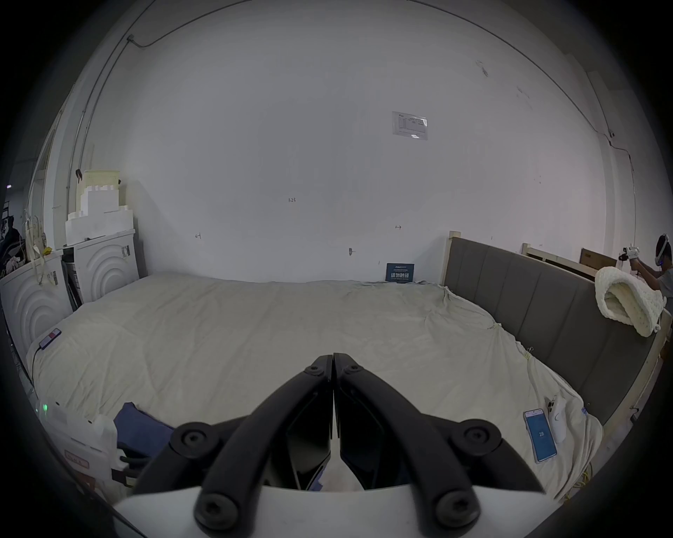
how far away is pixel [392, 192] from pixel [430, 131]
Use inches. 19.4 inches.
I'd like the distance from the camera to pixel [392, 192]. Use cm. 104.8 centimetres.
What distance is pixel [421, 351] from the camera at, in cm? 52.5 centimetres.
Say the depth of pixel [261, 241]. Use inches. 43.4 inches.
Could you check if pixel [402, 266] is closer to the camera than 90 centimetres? No.
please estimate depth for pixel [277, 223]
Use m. 1.079 metres.
